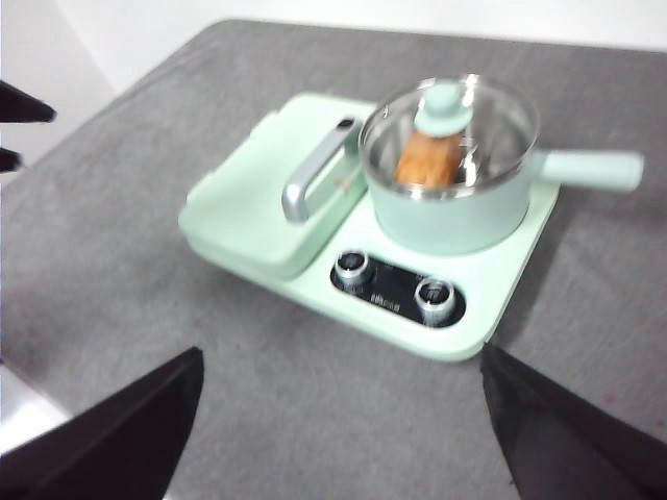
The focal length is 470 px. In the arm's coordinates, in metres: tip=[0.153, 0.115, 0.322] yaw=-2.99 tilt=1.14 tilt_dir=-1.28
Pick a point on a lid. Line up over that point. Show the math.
Lid: at (496, 119)
Spot straight below the gripper: below the picture
Offset right in the picture: about 0.104 m
Offset up in the picture: about 0.336 m
Picture right, in the arm's axes = (cos(yaw), sin(yaw)) = (cos(-2.99), sin(-2.99)) = (-0.989, -0.151)
Picture up, in the arm's axes = (-sin(yaw), cos(yaw)) = (0.151, -0.989)
Move = offset right * picture right + offset up * picture up = 0.104 * (-0.989, -0.151) + 0.336 * (0.151, -0.989) = (-0.052, -0.348) m
Goal = tip + move = (0.153, 0.115) + (-0.052, -0.348) = (0.101, -0.233) m
Length of the move = sqrt((-0.052)^2 + (-0.348)^2) = 0.352 m
Already lined up (within 0.02 m)? 0.352 >= 0.02, so no
